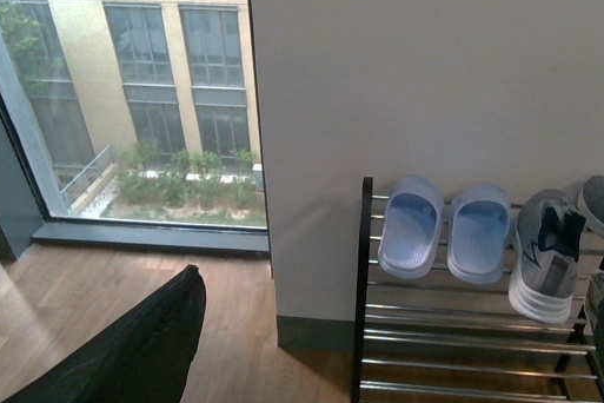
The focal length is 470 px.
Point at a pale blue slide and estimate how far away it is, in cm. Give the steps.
Pixel: (413, 216)
Edge pixels: (401, 276), (421, 178)
Size in the image = sqrt((421 - 401)^2 + (276 - 178)^2) = 100 px
Real size: about 15.6 cm
Depth = focal length * real size / size in the image = 470 * 15.6 / 100 = 73.3 cm
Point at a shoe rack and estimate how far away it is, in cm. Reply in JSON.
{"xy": [458, 389], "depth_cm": 96.7}
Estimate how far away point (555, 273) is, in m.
0.62
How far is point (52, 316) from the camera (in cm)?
121.4
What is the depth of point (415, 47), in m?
0.66
